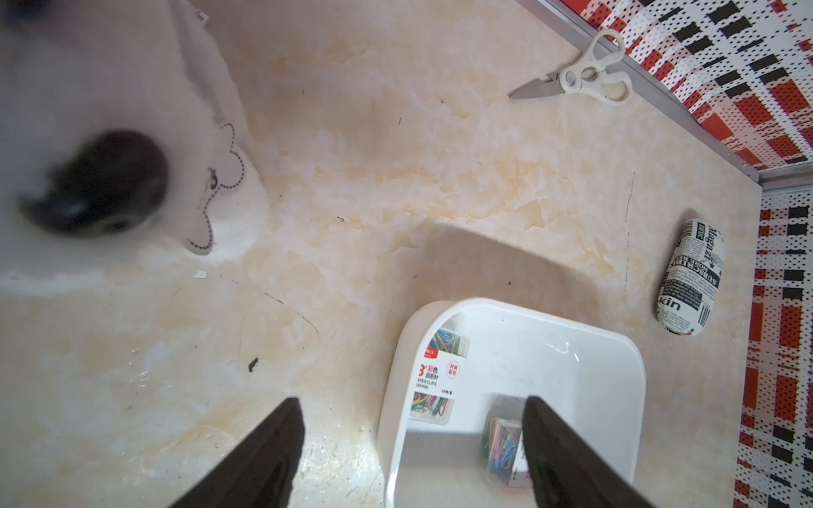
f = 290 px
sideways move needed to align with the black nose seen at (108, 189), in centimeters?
Left by 5.4 centimeters
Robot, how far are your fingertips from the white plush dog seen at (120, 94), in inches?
About 4.0 inches
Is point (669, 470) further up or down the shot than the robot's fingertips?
Down
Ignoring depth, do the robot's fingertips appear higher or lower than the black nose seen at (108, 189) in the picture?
Lower
